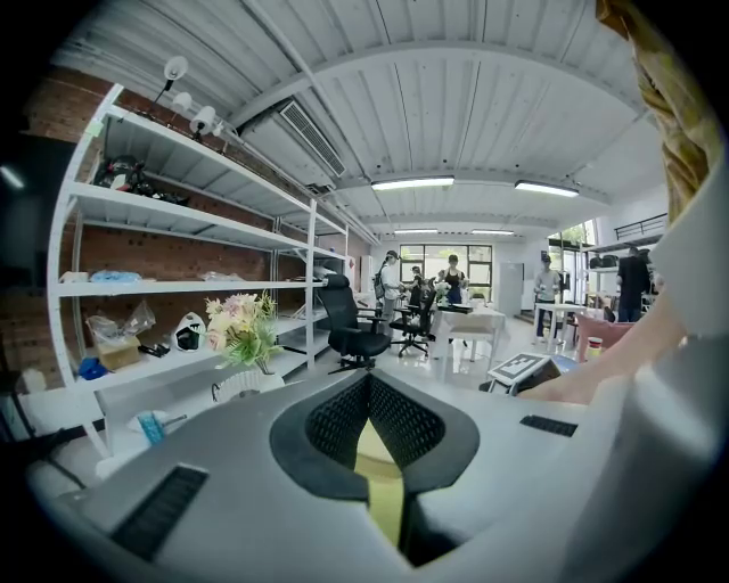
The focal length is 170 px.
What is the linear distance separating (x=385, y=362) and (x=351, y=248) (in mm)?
3621

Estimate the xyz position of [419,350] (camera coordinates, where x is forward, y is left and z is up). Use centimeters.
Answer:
(263.7, -87.6, -98.4)

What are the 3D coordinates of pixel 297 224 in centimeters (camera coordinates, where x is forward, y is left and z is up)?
(250.4, 106.2, 101.7)

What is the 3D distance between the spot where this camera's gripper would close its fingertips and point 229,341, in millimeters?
314

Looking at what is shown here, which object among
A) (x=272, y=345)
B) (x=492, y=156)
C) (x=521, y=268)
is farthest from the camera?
(x=521, y=268)

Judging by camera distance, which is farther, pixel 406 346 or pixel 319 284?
pixel 406 346

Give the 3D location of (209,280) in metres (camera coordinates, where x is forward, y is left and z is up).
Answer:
(1.046, 1.193, 0.068)

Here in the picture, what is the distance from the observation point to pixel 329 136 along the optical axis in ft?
6.012

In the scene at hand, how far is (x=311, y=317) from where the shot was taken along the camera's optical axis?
2009 millimetres

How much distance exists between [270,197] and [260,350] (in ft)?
5.823

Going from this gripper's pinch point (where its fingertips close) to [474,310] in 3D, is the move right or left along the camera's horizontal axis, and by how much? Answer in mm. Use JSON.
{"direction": "right", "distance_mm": 1165}

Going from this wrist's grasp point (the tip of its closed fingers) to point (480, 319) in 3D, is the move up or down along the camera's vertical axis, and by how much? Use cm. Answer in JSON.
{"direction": "down", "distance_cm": 23.2}

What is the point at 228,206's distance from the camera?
1.466 m

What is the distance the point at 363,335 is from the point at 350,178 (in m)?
2.853

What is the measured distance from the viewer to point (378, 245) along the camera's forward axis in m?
5.767

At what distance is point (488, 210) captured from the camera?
3734 millimetres

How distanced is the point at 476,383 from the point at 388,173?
11.261 feet

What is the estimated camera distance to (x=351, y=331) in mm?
1472

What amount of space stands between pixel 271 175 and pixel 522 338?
218.05 inches

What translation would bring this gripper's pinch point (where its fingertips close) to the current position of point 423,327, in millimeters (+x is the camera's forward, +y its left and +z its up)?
(2241, -810, -485)

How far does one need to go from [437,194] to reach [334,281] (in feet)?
10.470

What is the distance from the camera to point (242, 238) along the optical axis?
1.411 meters

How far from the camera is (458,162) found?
7.182 ft

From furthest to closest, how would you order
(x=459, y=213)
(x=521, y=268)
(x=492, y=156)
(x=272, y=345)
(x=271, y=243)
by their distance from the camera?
(x=521, y=268), (x=459, y=213), (x=492, y=156), (x=271, y=243), (x=272, y=345)

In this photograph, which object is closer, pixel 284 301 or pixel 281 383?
pixel 281 383

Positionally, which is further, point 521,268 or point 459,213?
point 521,268

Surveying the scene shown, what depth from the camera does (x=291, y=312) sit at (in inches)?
92.39
